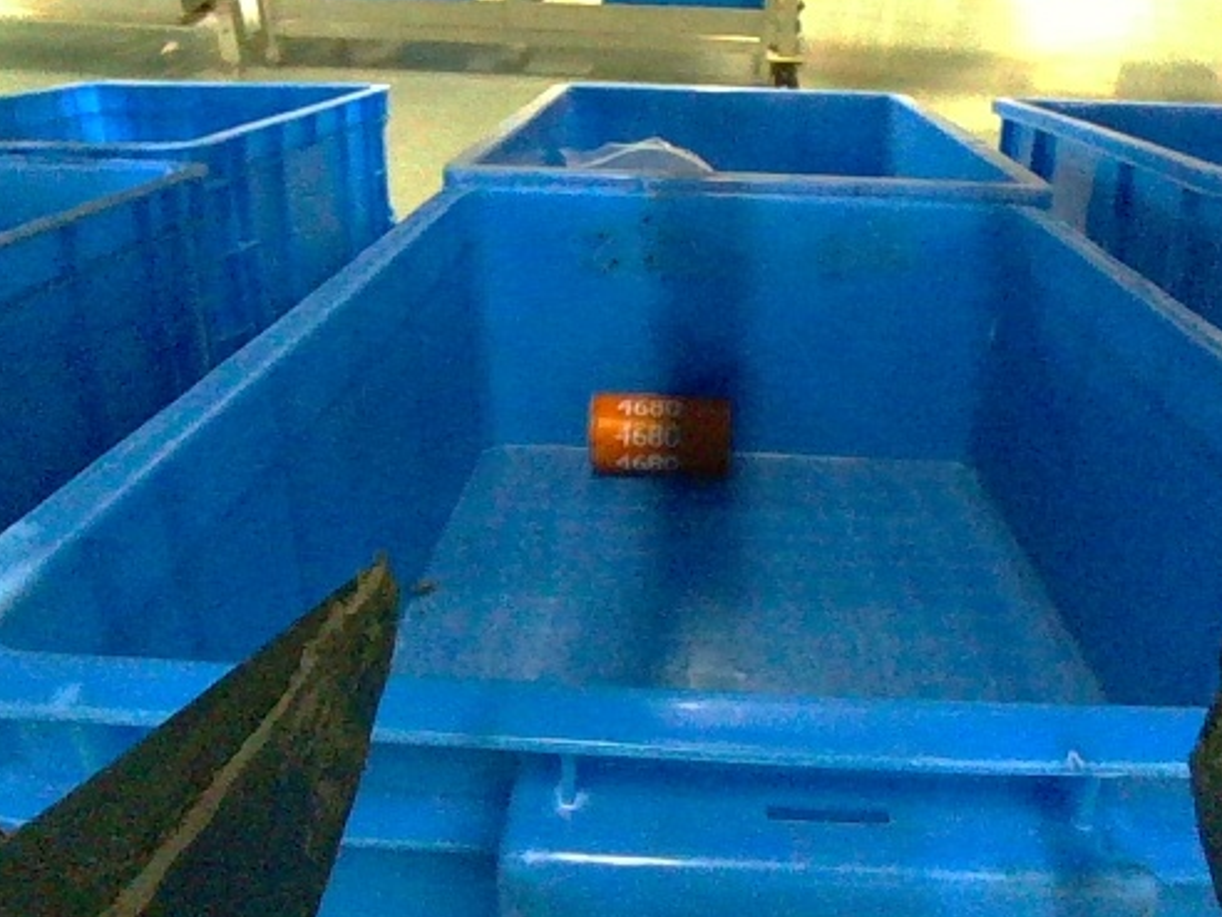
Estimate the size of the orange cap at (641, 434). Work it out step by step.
True size: about 7.7 cm
Edge pixels: (589, 433), (730, 437)
Size in the image = sqrt((730 - 589)^2 + (437 - 433)^2) = 141 px
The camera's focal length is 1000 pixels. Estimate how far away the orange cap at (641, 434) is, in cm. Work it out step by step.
Depth = focal length * true size / size in the image = 1000 * 7.7 / 141 = 54.6 cm
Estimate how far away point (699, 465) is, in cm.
54.8
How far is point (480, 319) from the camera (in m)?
0.563
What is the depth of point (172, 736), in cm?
7.7
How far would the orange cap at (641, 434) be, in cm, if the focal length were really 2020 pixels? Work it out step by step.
Depth = focal length * true size / size in the image = 2020 * 7.7 / 141 = 110.3 cm
